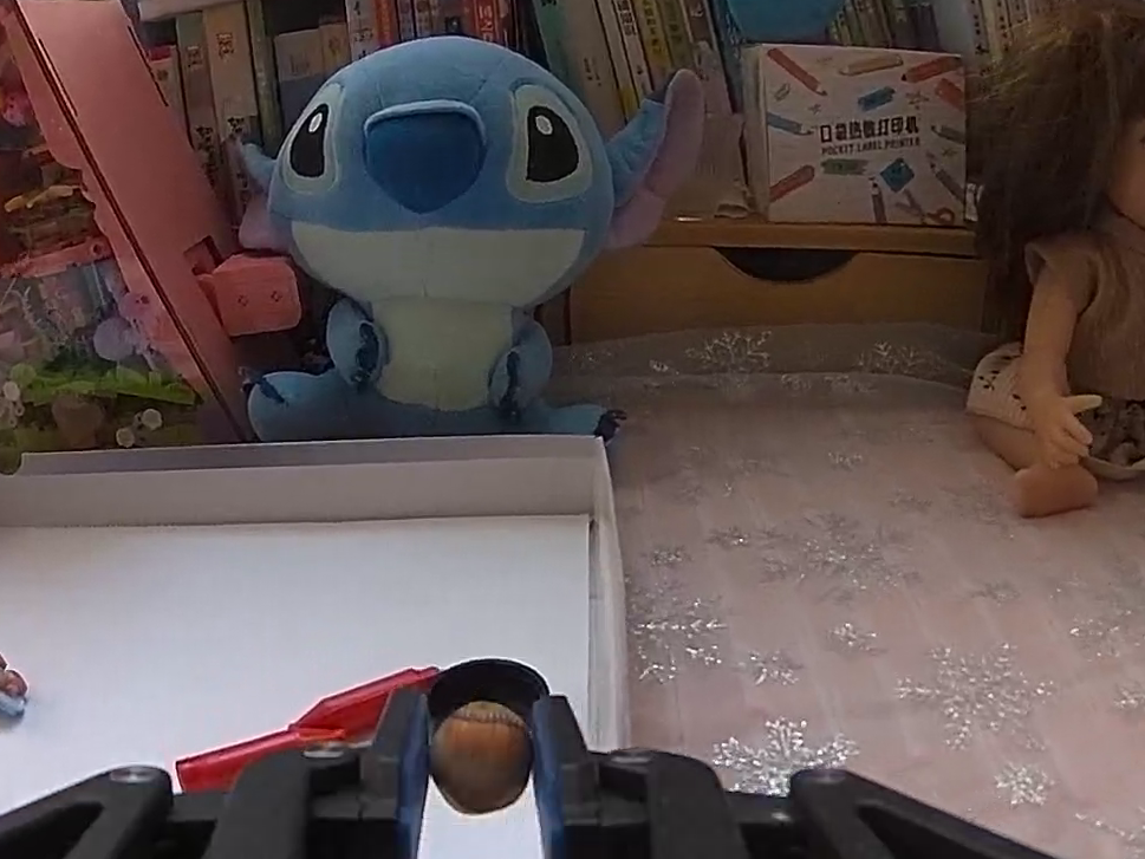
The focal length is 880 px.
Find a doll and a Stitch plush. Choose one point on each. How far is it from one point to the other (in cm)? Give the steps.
Doll: at (1134, 230), depth ≈ 30.5 cm
Stitch plush: at (444, 182), depth ≈ 32.3 cm
Difference in the image plane ≈ 31.2 cm
Depth difference = 32.3 − 30.5 = 1.8 cm
Total distance = √(difference in the image plane² + depth difference²) = √(31.2² + 1.8²) = 31.3 cm
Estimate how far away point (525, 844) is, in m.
0.20
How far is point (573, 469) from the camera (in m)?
0.33
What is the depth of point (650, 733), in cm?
23.2
